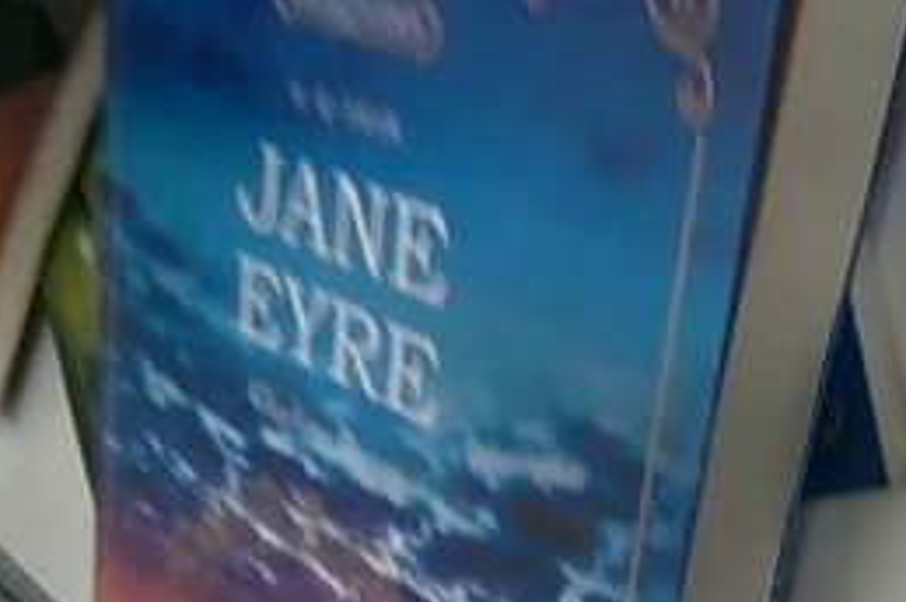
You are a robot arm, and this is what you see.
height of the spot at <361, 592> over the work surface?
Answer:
0.030 m
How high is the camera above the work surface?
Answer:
0.173 m
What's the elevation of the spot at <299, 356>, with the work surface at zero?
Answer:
0.032 m
